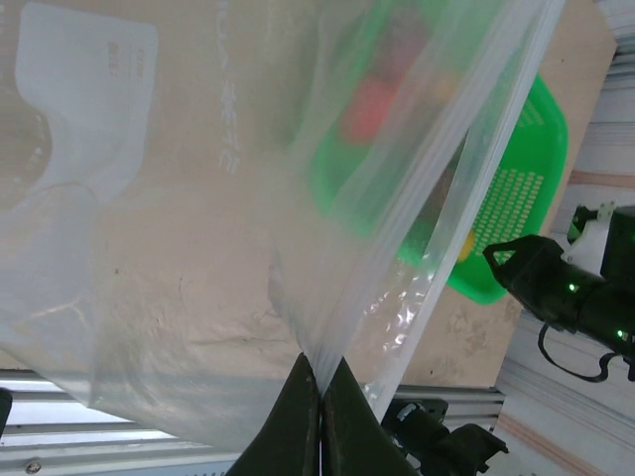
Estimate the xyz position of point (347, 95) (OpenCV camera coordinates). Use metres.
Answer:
(0.030, -0.122, 0.335)

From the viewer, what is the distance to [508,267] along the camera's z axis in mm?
407

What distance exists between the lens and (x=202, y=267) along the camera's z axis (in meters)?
0.346

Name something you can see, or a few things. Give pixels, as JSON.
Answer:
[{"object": "whitish zipper", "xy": [507, 125]}]

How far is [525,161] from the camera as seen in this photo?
0.492 m

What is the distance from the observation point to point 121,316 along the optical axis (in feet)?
1.060

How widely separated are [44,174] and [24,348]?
0.456 ft

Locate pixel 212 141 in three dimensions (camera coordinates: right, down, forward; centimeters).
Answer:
(-8.7, -8.1, 33.4)

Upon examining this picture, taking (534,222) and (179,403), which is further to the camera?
(534,222)

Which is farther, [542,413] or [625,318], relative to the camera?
[542,413]

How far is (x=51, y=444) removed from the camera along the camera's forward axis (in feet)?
1.083

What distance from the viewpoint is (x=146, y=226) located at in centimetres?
31.9

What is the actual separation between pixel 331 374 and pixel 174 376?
317 mm

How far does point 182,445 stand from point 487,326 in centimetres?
53.9

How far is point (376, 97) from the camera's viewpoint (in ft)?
1.082

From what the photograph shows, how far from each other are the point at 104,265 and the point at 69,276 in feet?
0.083

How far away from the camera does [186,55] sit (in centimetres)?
31.1

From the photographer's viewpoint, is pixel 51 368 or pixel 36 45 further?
pixel 51 368
